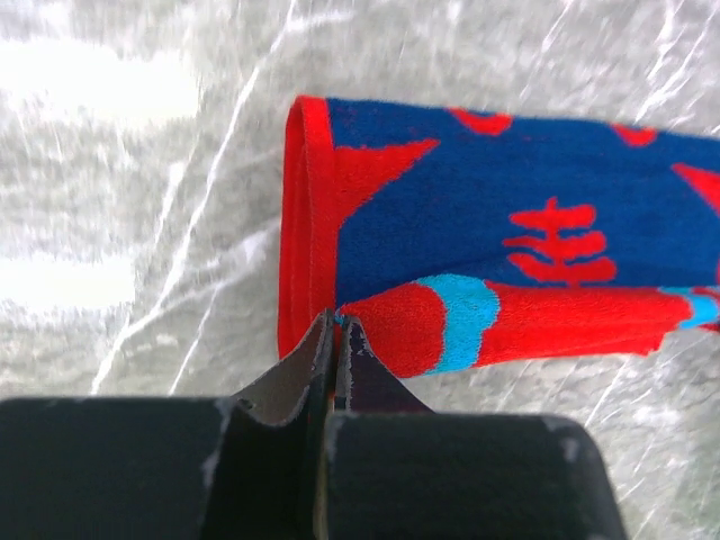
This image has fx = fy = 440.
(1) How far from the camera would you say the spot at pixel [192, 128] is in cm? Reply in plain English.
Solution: The spot at pixel [192, 128] has a depth from the camera of 17.7 centimeters.
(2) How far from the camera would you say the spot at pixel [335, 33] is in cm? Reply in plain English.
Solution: The spot at pixel [335, 33] has a depth from the camera of 18.5 centimeters.
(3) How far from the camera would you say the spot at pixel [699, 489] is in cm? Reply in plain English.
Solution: The spot at pixel [699, 489] has a depth from the camera of 36.6 centimeters.
